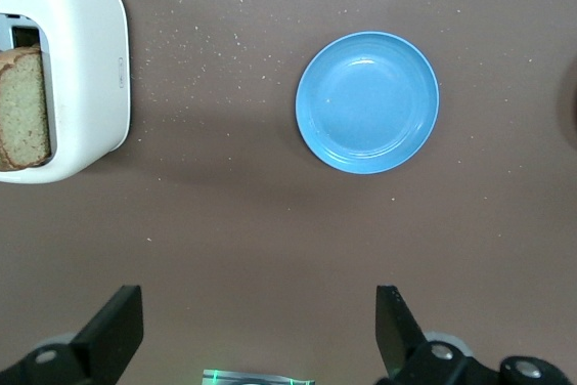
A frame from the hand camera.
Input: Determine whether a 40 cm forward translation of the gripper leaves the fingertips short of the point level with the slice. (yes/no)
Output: no
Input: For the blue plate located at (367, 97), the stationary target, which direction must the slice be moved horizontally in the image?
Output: right
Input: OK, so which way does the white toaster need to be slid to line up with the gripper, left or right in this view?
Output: right
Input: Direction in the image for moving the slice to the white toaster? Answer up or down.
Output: up
